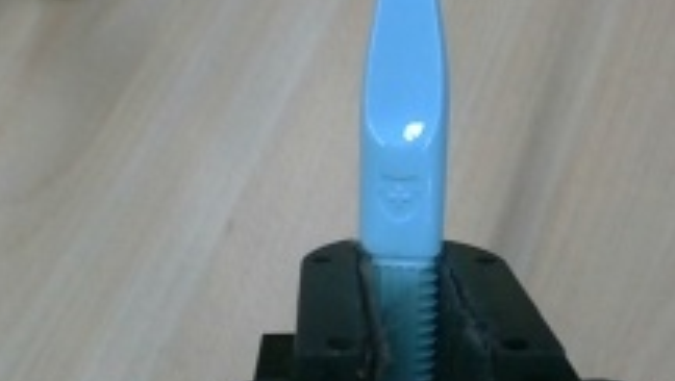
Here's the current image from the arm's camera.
In this picture, how far from the camera is the blue toothbrush @ <401, 110>?
A. 9.0cm
B. 17.8cm
A
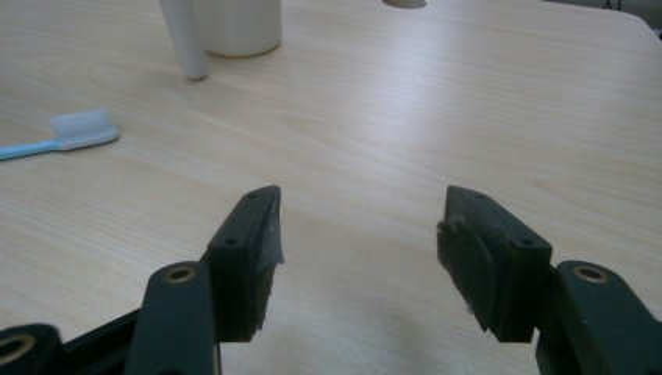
In this picture, how far from the camera is the mug @ <234, 24>?
A. 113.2cm
B. 52.5cm
C. 24.3cm
D. 11.3cm
C
